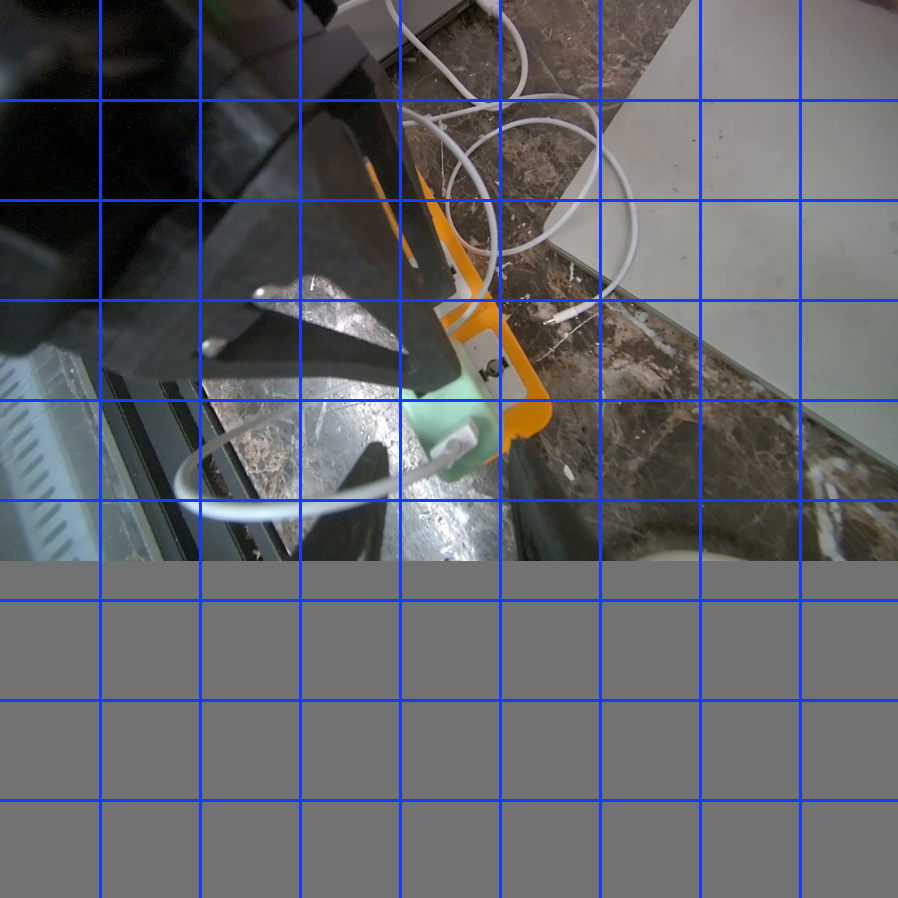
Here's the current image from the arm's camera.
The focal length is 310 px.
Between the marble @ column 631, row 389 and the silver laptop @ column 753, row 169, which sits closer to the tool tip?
marble
